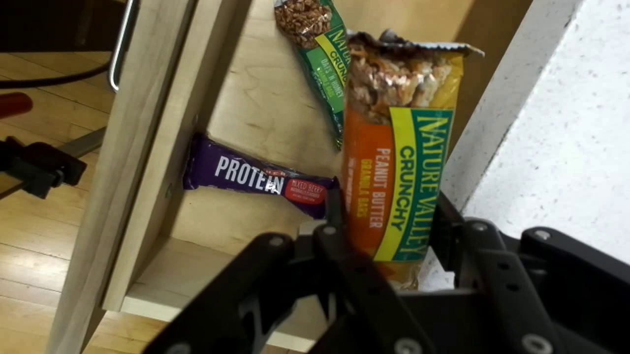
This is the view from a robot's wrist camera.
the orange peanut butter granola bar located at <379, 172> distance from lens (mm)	135
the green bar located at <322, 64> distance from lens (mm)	278
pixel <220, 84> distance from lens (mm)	297
